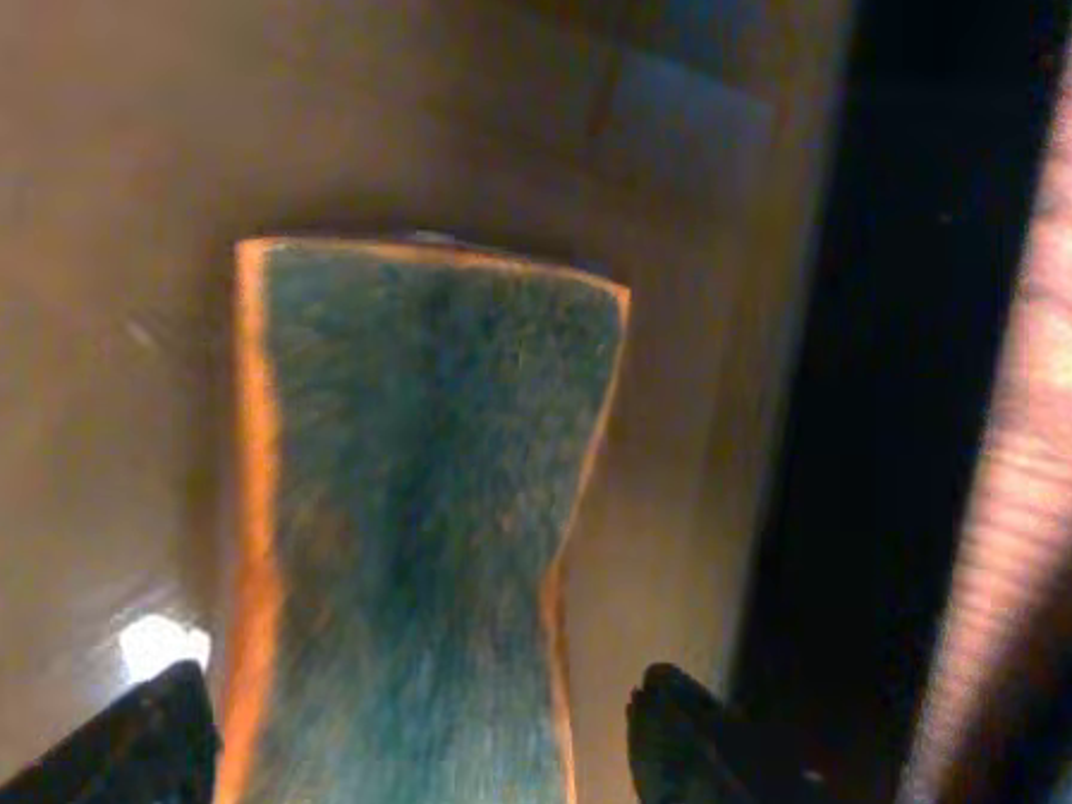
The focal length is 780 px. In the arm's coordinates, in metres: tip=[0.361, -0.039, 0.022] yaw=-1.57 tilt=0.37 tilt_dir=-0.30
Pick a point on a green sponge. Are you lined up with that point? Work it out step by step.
Green sponge: pixel (417, 546)
Going straight down, the gripper lands at: (411, 687)
Offset right in the picture ~ 0.000 m
Offset up in the picture ~ 0.018 m
Picture right, in the arm's axes = (cos(yaw), sin(yaw)) = (cos(-1.57), sin(-1.57)) = (0.001, -1.000)
Picture up, in the arm's axes = (-sin(yaw), cos(yaw)) = (1.000, 0.001)
Move = offset right * picture right + offset up * picture up = 0.000 * (0.001, -1.000) + 0.018 * (1.000, 0.001) = (0.018, 0.000) m
Goal = tip + move = (0.361, -0.039) + (0.018, 0.000) = (0.379, -0.039) m
Distance to move = sqrt(0.018**2 + 0.000**2) = 0.018 m
Lined up (within 0.02 m)? 0.018 < 0.02, so yes
